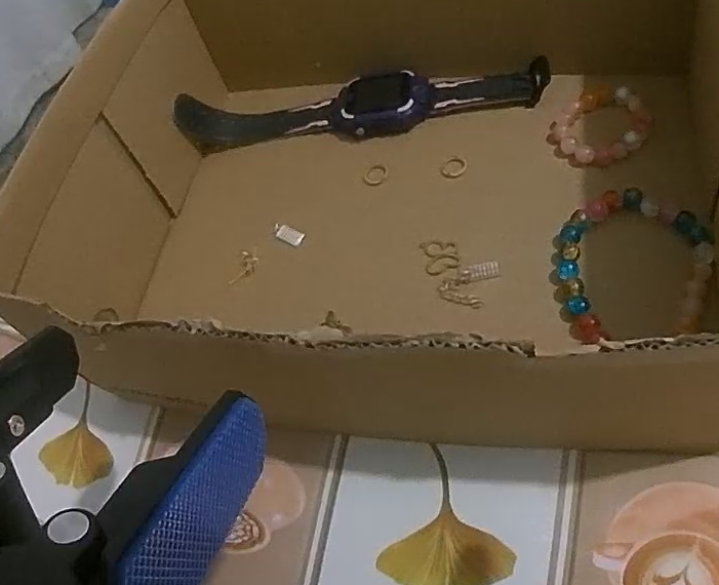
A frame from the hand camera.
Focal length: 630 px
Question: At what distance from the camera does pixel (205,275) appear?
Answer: 329 millimetres

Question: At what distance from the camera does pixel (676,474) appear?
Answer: 214 millimetres

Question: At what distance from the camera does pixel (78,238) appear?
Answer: 284 millimetres

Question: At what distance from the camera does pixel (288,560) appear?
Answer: 246 millimetres

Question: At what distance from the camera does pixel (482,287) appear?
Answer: 277 millimetres

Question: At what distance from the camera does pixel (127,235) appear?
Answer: 319 millimetres

